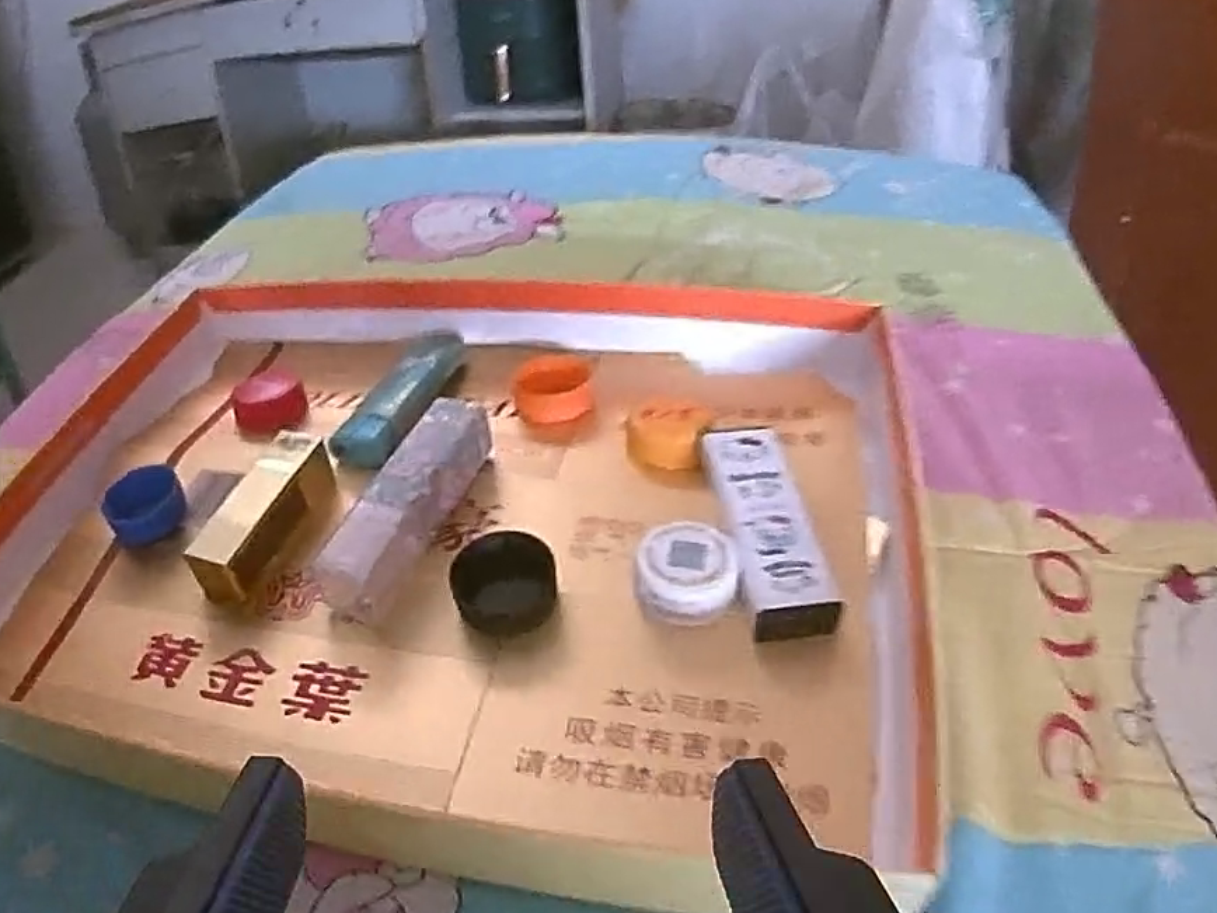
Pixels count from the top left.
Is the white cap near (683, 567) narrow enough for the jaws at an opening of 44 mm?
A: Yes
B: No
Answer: A
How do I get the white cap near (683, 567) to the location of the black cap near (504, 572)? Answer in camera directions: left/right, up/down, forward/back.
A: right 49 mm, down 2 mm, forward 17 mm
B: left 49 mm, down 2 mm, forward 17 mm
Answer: B
